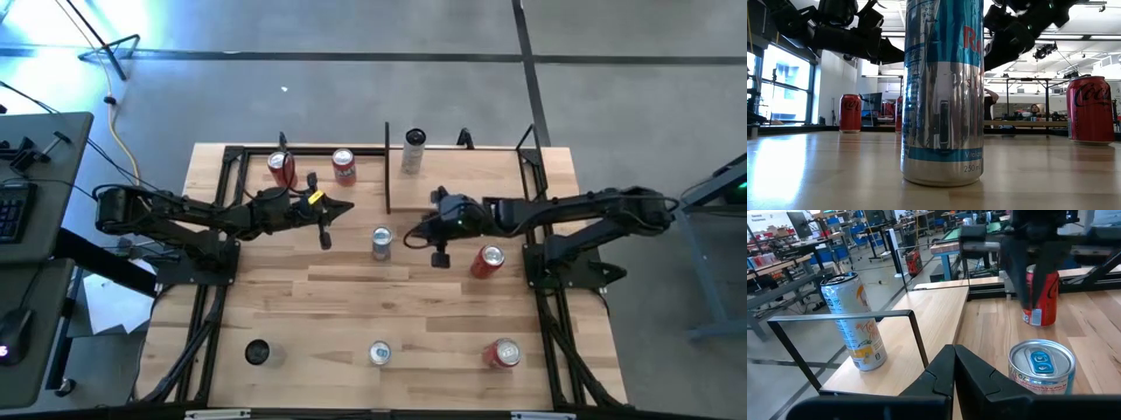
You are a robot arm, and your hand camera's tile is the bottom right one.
What distance is the surface at (x=802, y=278) from the camera at (inches)? Round it. Write numbers in words.
One hundred twenty-eight inches.
In this image, is the can at (x=1042, y=367) over 10 inches away from the camera? Write 1 for yes and 0 for no.
0
How far into the scene is the surface at (x=1039, y=270), counting from the camera (inches)? Round it. Write numbers in words.
Nine inches.
i need the depth for the surface at (x=801, y=282)
(Unit: inches) Round it. Write numbers in words.
One hundred twenty-six inches.
The surface at (x=1046, y=237) is how far from the camera (inches)? Round it. Write numbers in words.
Nine inches.
Tell me if the surface at (x=1024, y=380) is farther away than the surface at (x=821, y=352). Write 1 for yes and 0 for no.
0
Tell me the distance from the viewpoint to the surface at (x=748, y=409). (Unit: inches) Round it. Write numbers in words.
Sixty-four inches.
